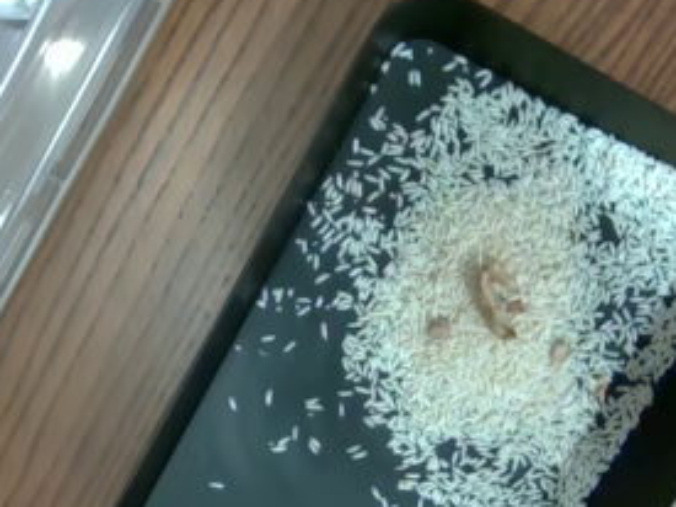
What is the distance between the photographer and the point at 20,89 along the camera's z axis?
0.247 metres

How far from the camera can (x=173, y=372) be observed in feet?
1.118

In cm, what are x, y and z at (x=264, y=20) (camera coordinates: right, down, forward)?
(-3.1, -9.4, 32.8)

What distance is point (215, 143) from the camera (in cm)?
33.2

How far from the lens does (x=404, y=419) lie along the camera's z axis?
13.46 inches

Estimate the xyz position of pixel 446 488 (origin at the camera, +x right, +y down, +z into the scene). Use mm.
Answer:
(46, 102, 346)

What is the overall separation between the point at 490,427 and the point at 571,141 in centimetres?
12.4

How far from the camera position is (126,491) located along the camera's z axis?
34.2cm

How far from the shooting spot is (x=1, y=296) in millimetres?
332

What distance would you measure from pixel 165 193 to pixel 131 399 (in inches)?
3.59

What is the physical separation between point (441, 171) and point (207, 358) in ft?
0.411

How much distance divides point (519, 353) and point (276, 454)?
112 millimetres

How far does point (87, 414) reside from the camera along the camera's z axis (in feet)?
1.120

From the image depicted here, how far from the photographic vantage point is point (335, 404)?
341mm

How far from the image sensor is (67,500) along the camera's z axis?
345 millimetres

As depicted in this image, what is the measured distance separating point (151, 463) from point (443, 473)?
12.7 centimetres

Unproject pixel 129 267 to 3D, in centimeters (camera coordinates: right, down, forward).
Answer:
(-9.0, 0.6, 33.6)

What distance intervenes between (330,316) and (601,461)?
5.20 inches
